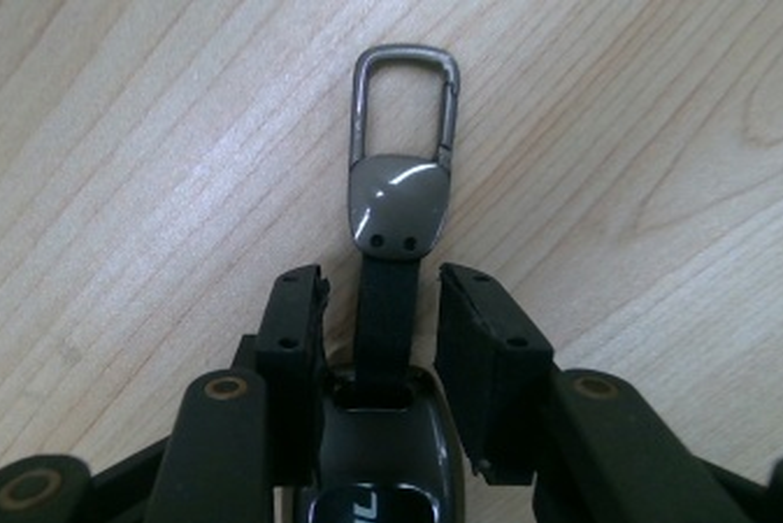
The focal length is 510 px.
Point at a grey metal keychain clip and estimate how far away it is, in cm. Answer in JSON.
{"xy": [400, 182], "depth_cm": 8.8}
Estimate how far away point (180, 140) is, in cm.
11.1
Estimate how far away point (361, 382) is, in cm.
9.1
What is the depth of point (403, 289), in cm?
9.0
